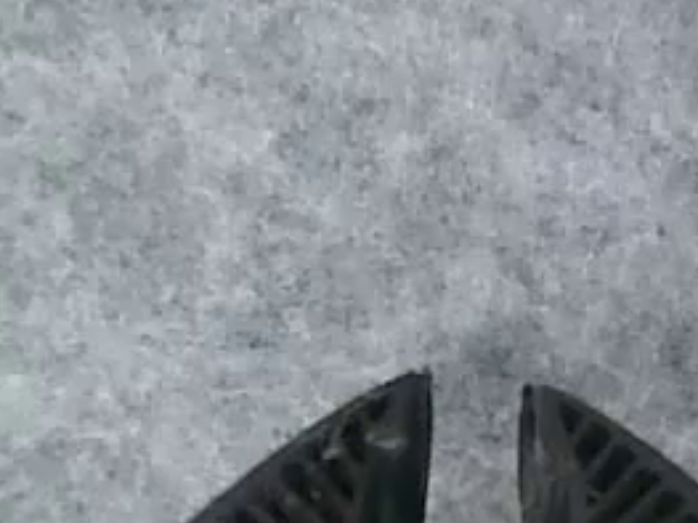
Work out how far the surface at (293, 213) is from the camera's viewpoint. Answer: Around 0.153 m.
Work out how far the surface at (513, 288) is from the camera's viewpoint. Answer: Around 0.151 m.
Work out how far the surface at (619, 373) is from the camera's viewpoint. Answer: Around 0.149 m.
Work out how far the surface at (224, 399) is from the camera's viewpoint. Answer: Around 0.150 m.
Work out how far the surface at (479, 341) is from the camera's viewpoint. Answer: Around 0.150 m.
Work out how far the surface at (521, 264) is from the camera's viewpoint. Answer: Around 0.152 m.
